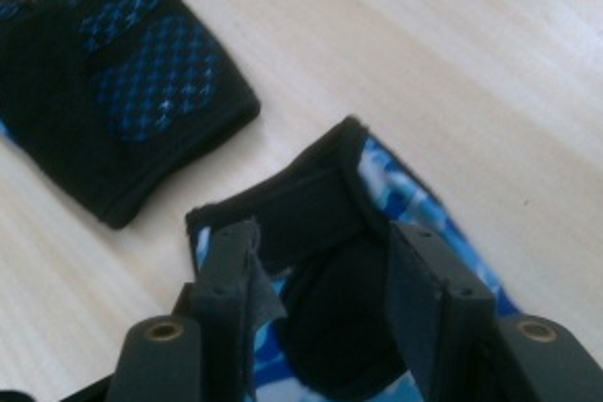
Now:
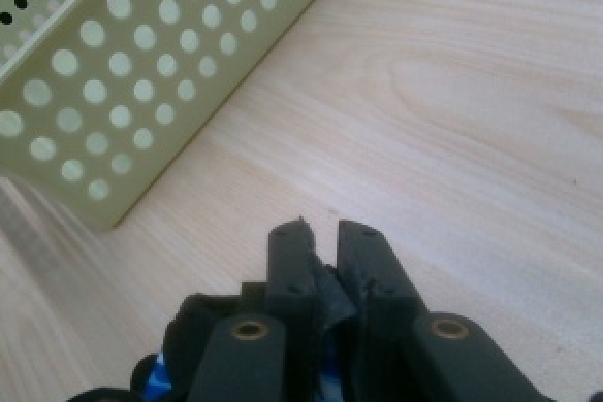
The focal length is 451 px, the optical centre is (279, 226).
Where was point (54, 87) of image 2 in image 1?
out of view
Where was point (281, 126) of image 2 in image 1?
out of view
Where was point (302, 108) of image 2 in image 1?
out of view
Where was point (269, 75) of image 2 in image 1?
out of view
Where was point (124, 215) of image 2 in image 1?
out of view
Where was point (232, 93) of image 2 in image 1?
out of view
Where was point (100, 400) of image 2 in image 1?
on the gripper
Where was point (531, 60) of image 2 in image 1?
out of view
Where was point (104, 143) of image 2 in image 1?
out of view
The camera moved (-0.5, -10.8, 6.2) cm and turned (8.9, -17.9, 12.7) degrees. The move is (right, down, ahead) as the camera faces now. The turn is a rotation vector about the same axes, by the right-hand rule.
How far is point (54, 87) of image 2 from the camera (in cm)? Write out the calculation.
In image 1: out of view, so can't triangulate
Depth ~ 16.4 cm
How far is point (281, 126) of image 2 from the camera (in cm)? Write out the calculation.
In image 1: out of view, so can't triangulate
Depth ~ 20.2 cm
